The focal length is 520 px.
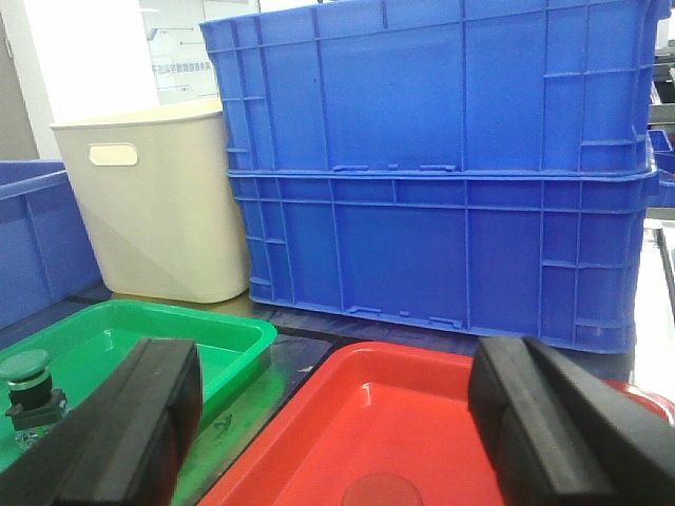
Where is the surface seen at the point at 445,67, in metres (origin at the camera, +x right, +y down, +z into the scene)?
(0.094, -0.147, 0.452)

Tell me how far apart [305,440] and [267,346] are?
11.6cm

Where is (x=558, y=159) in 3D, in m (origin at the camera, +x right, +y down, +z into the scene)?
(0.184, -0.065, 0.437)

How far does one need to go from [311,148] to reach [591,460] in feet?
1.582

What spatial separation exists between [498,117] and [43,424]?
0.446 m

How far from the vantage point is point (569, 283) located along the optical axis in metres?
0.463

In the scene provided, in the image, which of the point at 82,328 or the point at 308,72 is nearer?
the point at 308,72

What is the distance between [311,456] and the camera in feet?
1.262

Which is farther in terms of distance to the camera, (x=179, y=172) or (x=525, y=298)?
(x=179, y=172)

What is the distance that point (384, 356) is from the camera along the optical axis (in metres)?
0.453

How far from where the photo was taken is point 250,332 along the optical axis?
1.715 ft

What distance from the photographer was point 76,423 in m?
0.083

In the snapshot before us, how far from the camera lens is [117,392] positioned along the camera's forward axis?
92 millimetres

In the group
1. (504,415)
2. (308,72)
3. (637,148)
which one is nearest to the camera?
(504,415)

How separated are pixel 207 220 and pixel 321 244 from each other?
0.144 meters

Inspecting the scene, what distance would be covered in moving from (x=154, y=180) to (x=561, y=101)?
0.432 metres

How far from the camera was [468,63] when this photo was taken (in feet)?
1.452

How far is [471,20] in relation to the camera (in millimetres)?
430

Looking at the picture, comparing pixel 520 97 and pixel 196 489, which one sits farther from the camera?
pixel 520 97

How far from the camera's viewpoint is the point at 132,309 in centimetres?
60.1

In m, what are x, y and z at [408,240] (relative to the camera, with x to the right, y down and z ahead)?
(0.072, 0.003, 0.521)

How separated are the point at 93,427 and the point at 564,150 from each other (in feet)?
1.405

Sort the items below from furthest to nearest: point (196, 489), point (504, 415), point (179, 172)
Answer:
1. point (179, 172)
2. point (196, 489)
3. point (504, 415)
